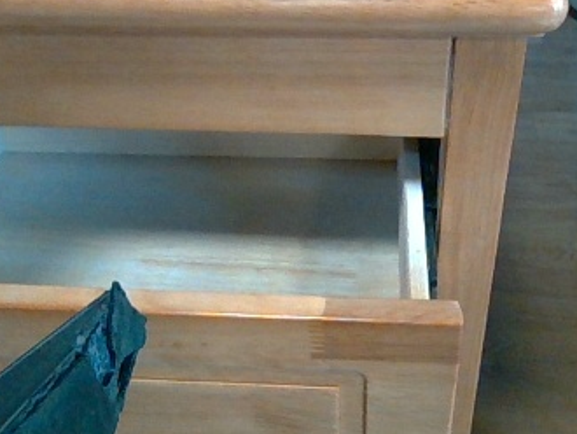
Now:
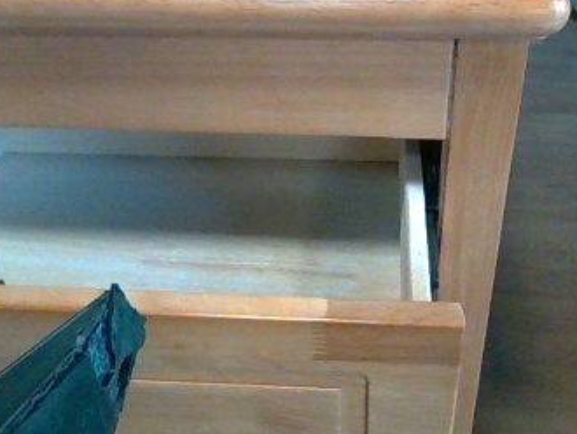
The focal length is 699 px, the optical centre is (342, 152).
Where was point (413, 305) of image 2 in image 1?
[411, 303]
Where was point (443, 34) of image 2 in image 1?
[440, 31]
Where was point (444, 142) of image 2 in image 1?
[443, 140]
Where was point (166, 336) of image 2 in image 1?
[165, 335]
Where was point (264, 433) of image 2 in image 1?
[263, 431]
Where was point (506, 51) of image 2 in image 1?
[504, 49]
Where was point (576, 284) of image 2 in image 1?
[575, 282]
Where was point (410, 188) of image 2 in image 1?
[408, 186]
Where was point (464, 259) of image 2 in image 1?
[462, 258]
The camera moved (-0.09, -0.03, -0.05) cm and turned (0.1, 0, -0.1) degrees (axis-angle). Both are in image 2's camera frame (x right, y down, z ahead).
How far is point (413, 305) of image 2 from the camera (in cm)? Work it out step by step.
In image 1: (411, 303)
Lens distortion: small
With the camera's turn undone = (411, 303) rotated by (-0.1, 0, 0.1) degrees = (411, 304)
Parallax in x = 411 - 413 = -2 px, too small to triangulate
Depth: about 28.4 cm
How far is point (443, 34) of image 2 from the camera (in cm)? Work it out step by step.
In image 1: (440, 31)
Lens distortion: small
With the camera's turn undone = (440, 31) rotated by (-0.1, 0, 0.1) degrees = (440, 32)
Parallax in x = 440 - 443 = -3 px, too small to triangulate
Depth: about 34.6 cm
